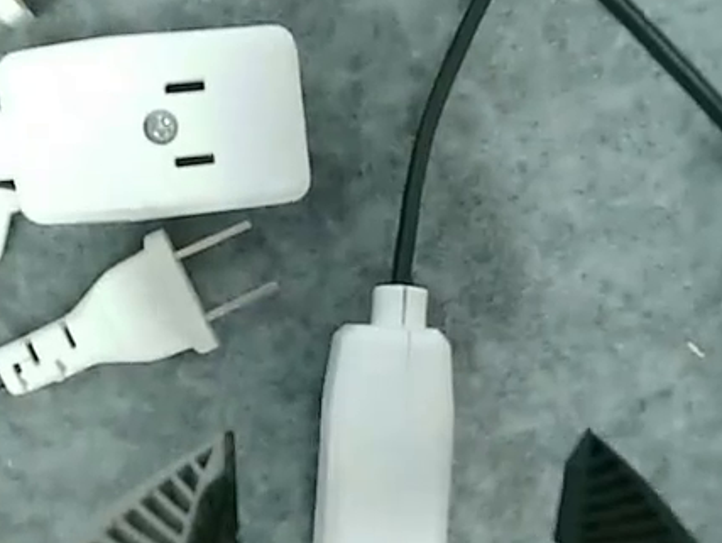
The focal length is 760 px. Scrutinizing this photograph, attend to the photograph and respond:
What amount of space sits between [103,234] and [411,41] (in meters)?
0.07

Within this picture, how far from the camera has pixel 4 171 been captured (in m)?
0.13

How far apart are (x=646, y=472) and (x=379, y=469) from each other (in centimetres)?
7.0

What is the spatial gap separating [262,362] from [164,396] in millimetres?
20

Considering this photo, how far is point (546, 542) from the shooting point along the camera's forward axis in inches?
6.41

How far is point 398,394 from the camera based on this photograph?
13.4 centimetres

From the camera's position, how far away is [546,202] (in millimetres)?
164

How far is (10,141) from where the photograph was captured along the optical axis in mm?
128

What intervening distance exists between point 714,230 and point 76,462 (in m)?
0.14

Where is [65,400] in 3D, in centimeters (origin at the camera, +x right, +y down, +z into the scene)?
(-5.7, 2.5, 14.3)

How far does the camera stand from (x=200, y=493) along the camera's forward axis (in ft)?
0.34

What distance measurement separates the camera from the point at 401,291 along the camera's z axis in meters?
0.14

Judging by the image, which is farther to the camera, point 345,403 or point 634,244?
point 634,244

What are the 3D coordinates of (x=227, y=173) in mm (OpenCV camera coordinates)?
(-23, -17, 134)

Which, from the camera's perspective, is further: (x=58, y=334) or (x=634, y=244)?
(x=634, y=244)

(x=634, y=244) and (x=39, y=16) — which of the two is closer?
(x=39, y=16)

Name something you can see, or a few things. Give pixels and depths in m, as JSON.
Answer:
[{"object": "plug", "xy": [125, 322], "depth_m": 0.137}, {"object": "narrow socket", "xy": [386, 471], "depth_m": 0.132}, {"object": "wide socket", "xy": [144, 119], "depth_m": 0.131}, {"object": "grey table", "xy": [660, 303], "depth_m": 0.169}]

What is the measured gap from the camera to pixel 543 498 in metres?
0.16
